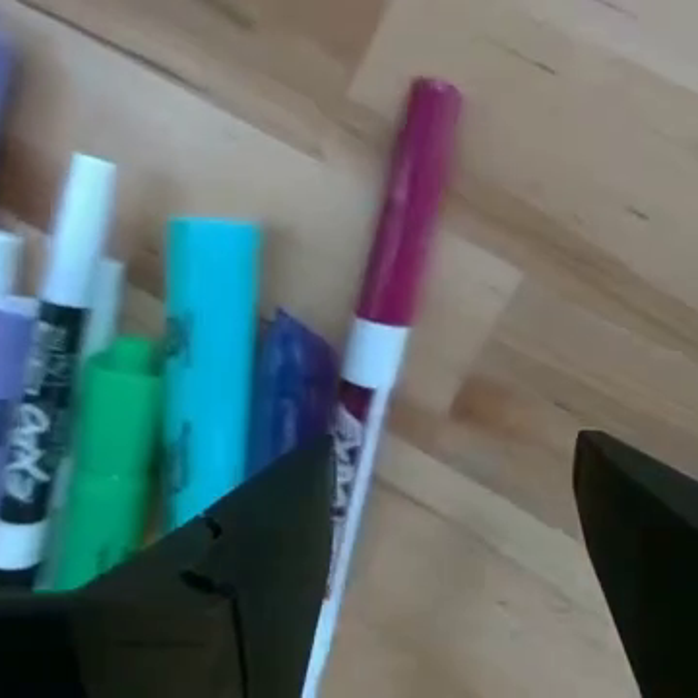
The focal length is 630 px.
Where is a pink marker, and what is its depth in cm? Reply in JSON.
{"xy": [427, 132], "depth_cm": 12.6}
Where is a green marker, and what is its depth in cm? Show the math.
Location: (123, 390)
Endpoints: (76, 460), (151, 471)
Span in the image = √((151 - 76)² + (471 - 460)²) = 76 px
Real span ≈ 1.6 cm
Distance = focal length × real span / span in the image = 630 × 1.6 / 76 = 13.3 cm
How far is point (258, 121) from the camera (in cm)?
13.8
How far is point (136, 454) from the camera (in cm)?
13.8
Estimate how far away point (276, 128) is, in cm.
13.8
